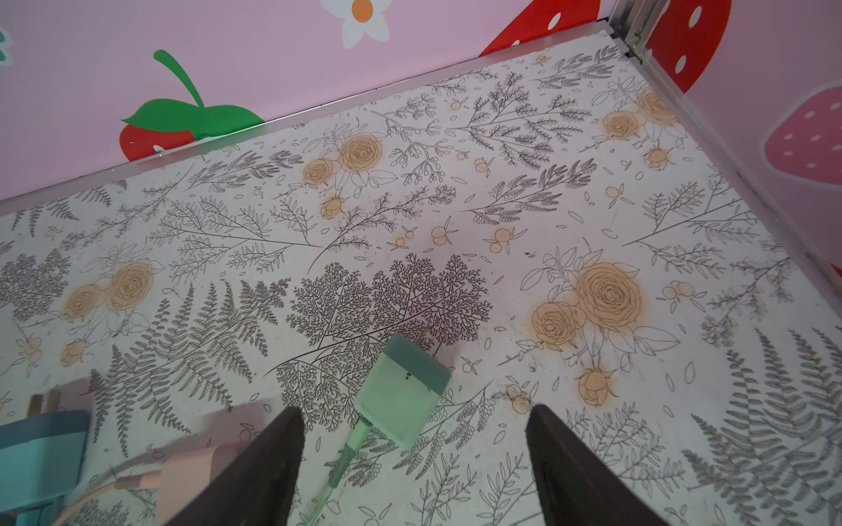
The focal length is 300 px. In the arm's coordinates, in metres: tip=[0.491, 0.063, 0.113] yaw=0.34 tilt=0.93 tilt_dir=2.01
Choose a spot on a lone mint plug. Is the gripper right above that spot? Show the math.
Lone mint plug: at (401, 395)
Spot straight below the gripper: (436, 420)
Gap right in the image ≈ -0.017 m
Gap up in the image ≈ 0.012 m
Image right, in the arm's axes = (cos(yaw), sin(yaw)) = (cos(0.34), sin(0.34)) = (0.943, 0.333)
Image up, in the arm's axes = (-sin(yaw), cos(yaw)) = (-0.333, 0.943)
Move = gap right * image right + gap up * image up = -0.017 * (0.943, 0.333) + 0.012 * (-0.333, 0.943) = (-0.020, 0.006) m
Goal = tip + move = (0.491, 0.063) + (-0.020, 0.006) = (0.471, 0.069) m
Length of the move = sqrt((-0.020)^2 + 0.006^2) = 0.021 m
Lined up (within 0.02 m)? 0.021 >= 0.02, so no
